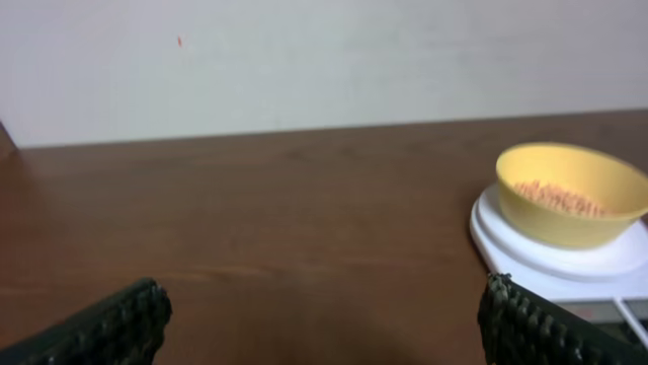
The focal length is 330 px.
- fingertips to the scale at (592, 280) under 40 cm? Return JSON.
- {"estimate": true}
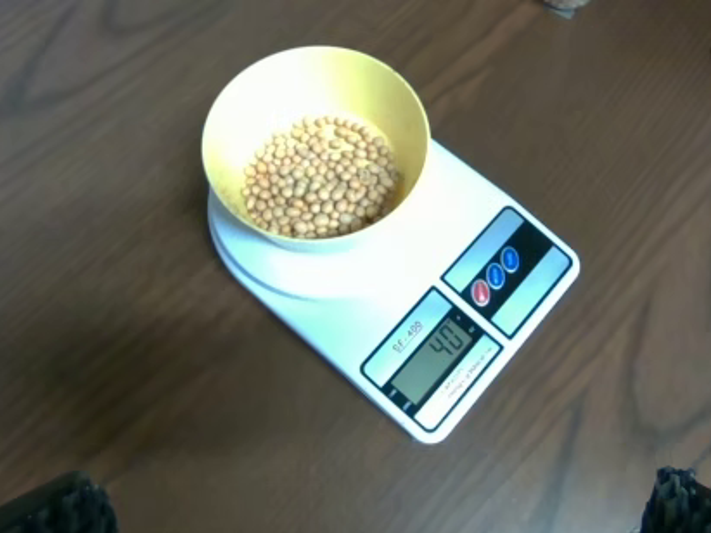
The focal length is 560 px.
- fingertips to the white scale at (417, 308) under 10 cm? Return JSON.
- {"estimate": false}
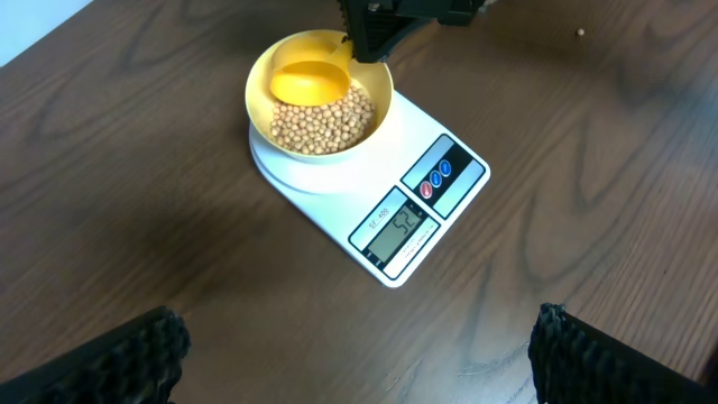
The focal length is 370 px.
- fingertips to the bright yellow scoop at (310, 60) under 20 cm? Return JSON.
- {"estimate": false}
